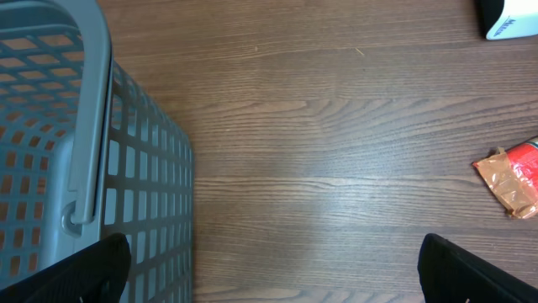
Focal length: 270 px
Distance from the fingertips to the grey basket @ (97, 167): 12 cm.
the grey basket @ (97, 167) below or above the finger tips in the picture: Above.
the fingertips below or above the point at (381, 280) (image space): Above.
